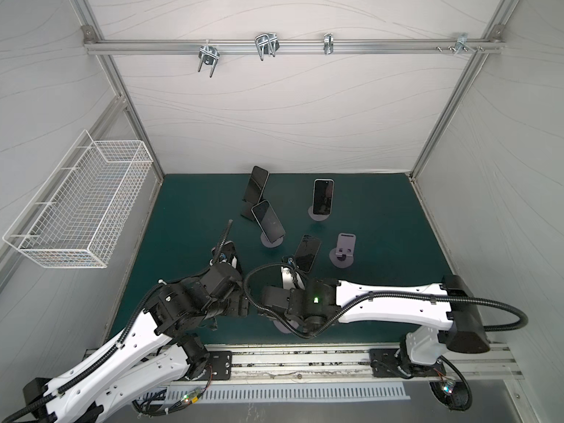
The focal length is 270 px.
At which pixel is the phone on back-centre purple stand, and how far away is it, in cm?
(263, 212), 94.8 cm
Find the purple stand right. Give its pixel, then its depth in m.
(342, 256), 0.919 m
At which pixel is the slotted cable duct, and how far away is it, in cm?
(297, 390), 72.0 cm
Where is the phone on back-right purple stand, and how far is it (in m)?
(322, 203), 1.037 m
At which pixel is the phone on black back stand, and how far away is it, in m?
(256, 181), 1.387 m
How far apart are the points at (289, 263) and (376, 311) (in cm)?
24.3
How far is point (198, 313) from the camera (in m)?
0.490
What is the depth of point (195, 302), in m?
0.499
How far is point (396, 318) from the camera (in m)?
0.436
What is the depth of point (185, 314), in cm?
46.6
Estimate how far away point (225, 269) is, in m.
0.544
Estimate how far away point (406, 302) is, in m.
0.442
